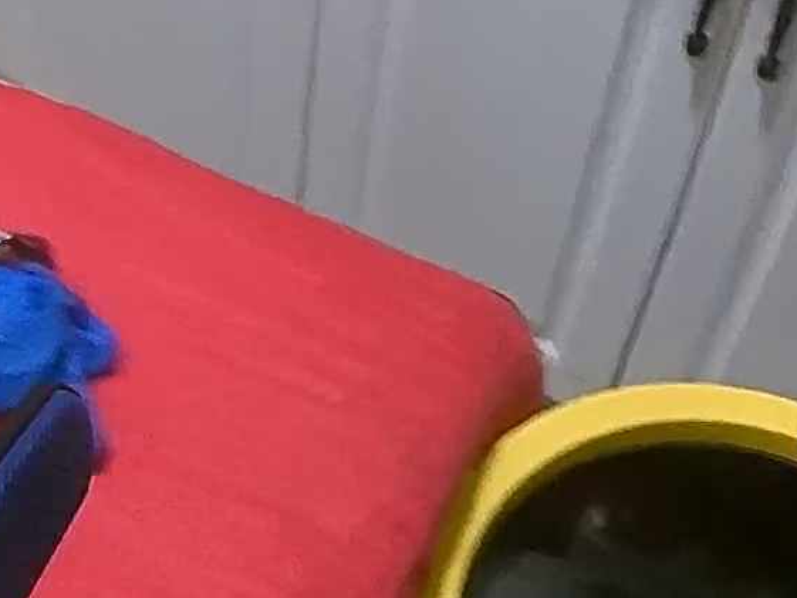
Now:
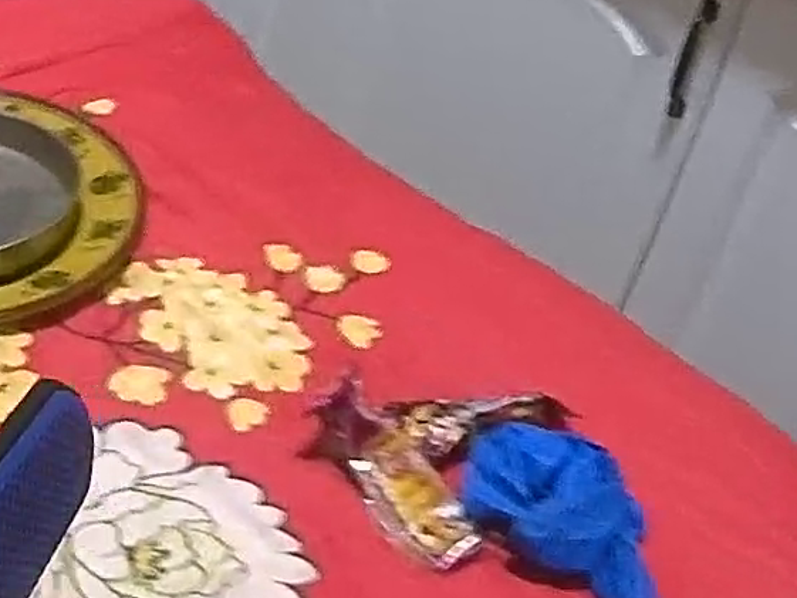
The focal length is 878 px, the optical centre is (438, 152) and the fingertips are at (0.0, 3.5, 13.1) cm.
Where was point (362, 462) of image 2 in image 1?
out of view
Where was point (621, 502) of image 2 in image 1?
[60, 328]
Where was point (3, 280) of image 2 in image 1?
out of view
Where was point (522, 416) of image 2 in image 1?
out of view
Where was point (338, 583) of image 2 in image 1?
out of view
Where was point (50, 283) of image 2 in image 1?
out of view
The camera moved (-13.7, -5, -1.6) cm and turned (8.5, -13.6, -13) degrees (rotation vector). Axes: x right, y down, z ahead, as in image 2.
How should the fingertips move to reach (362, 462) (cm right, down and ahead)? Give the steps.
In image 1: out of view, so can't triangulate
Estimated depth ~ 29.3 cm
Right of the camera ~ -2.7 cm
Down from the camera ~ 10.9 cm
From the fingertips = (right, down, depth) - fingertips = (-2.7, 10.9, 29.3) - (0.0, 3.5, 13.1) = (-2.7, 7.4, 16.2) cm
If I closed now, would that point be between the fingertips? no
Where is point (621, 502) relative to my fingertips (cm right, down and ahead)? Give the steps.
In image 1: (60, 328)
Lens distortion: too large to triangulate
Estimated depth ~ 28.6 cm
Right of the camera ~ 6.4 cm
Down from the camera ~ 12.3 cm
From the fingertips = (right, down, depth) - fingertips = (6.4, 12.3, 28.6) - (0.0, 3.5, 13.1) = (6.4, 8.8, 15.5) cm
If I closed now, would that point be between the fingertips? no
